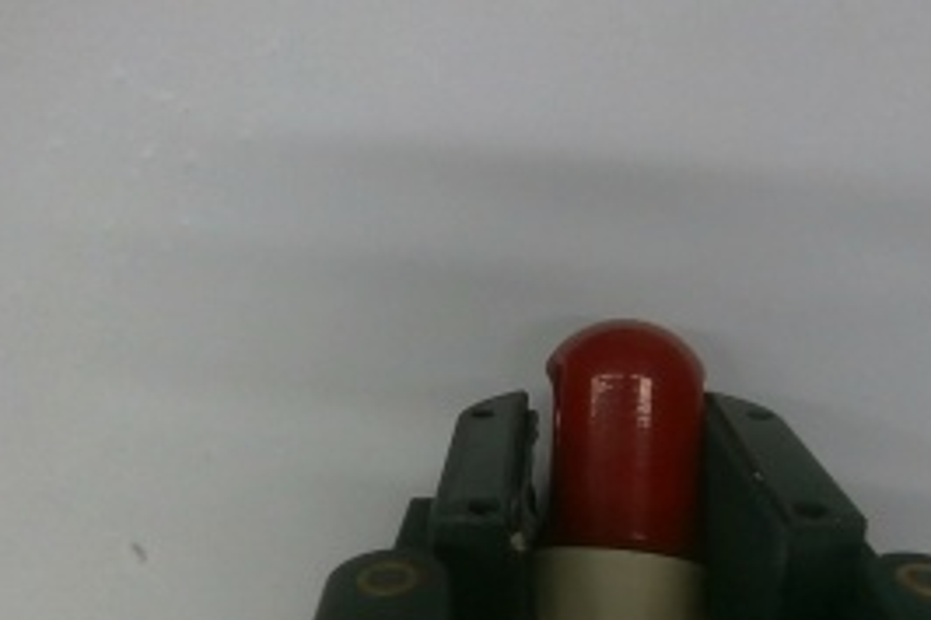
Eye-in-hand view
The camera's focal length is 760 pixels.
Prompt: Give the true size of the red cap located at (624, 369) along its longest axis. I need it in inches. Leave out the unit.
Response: 1.0

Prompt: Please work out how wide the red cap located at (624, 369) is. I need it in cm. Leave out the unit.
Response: 1.6

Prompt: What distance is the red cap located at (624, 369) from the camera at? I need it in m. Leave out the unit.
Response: 0.084

